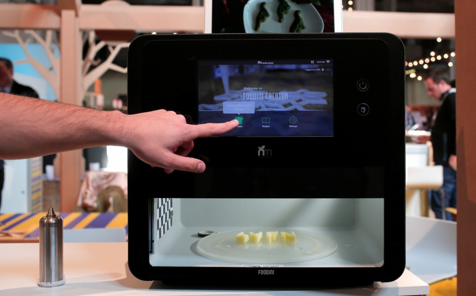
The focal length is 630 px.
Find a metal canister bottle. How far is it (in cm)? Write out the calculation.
Pixel: (51, 250)
Edge pixels: (51, 207), (51, 286)
Span in pixels = 286 - 207 = 79 px
True span ≈ 13.0 cm
Depth = focal length × true span / span in pixels = 630 × 13.0 / 79 = 103.7 cm
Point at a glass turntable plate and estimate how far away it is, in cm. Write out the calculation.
Pixel: (265, 249)
Edge pixels: (197, 248), (337, 247)
Span in pixels = √((337 - 197)² + (248 - 247)²) = 140 px
True span ≈ 24.0 cm
Depth = focal length × true span / span in pixels = 630 × 24.0 / 140 = 108.0 cm
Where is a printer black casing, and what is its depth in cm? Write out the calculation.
Pixel: (289, 159)
Edge pixels: (129, 151), (403, 143)
Span in pixels = √((403 - 129)² + (151 - 143)²) = 274 px
True span ≈ 44.0 cm
Depth = focal length × true span / span in pixels = 630 × 44.0 / 274 = 101.2 cm
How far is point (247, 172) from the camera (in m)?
1.017
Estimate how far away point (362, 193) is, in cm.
101.6
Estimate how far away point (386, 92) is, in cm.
100.6
